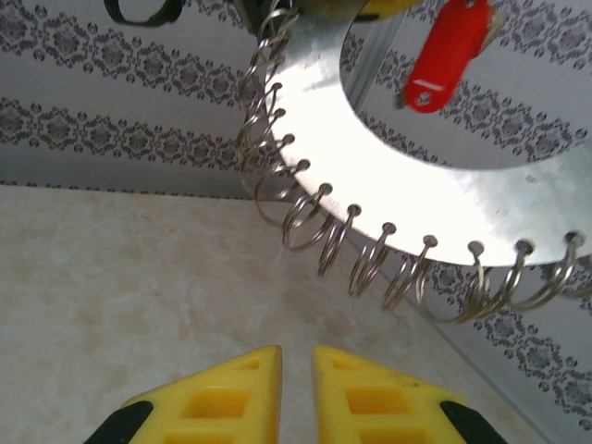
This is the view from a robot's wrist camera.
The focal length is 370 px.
camera-to-red key at column 449, row 51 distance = 146 mm
the spot at pixel column 38, row 410 distance from lens = 298 mm
deeper of the spot at pixel column 197, row 396 and the spot at pixel column 338, row 334 = the spot at pixel column 338, row 334
the spot at pixel column 210, row 388 depth (from camera) = 71 mm
